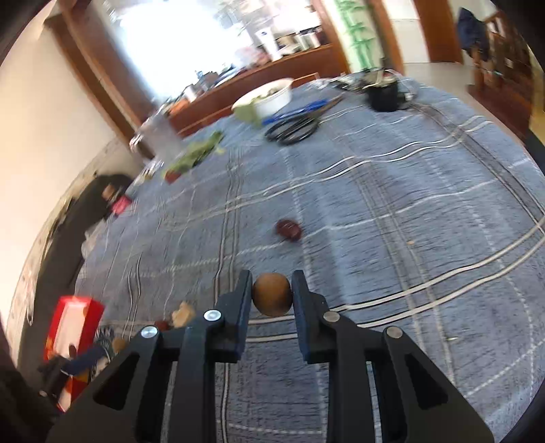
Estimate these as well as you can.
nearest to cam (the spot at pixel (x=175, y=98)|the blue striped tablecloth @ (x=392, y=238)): the blue striped tablecloth @ (x=392, y=238)
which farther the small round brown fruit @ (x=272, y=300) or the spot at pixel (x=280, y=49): the spot at pixel (x=280, y=49)
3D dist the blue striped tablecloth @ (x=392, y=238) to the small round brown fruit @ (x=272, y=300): 10.2 centimeters
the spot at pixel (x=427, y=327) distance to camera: 9.0 centimeters
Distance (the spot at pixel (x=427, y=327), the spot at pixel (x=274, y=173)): 23.1 centimeters
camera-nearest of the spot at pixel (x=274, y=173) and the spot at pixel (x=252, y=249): the spot at pixel (x=252, y=249)
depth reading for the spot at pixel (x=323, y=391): 9.5 centimeters
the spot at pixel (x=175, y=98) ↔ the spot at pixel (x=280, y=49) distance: 74.1 centimeters
